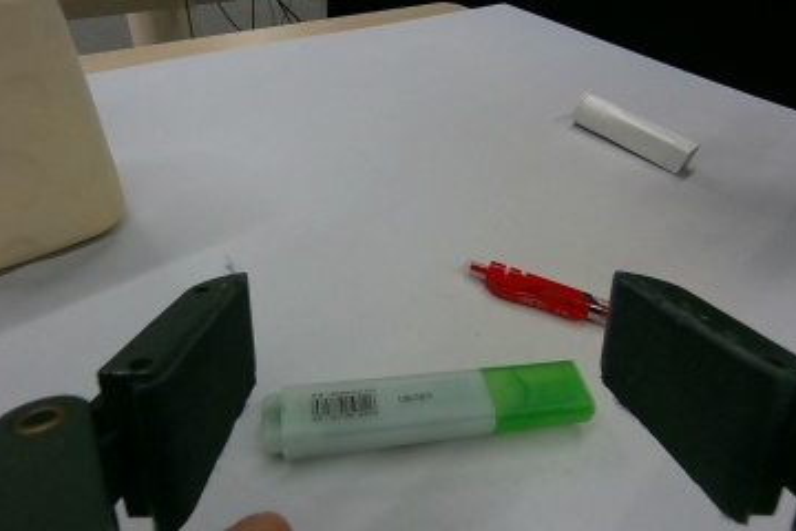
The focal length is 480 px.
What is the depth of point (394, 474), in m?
0.167
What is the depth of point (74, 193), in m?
0.215
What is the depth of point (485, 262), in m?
0.255
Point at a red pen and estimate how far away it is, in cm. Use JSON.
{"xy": [514, 284], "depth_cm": 23.2}
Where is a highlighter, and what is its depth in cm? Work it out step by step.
Position in the image: (341, 417)
Edge pixels: (263, 425), (588, 392)
Size in pixels = √((588 - 263)² + (425 - 392)²) = 327 px
True size ≈ 12.1 cm
Depth = focal length × true size / size in pixels = 480 × 12.1 / 327 = 17.8 cm
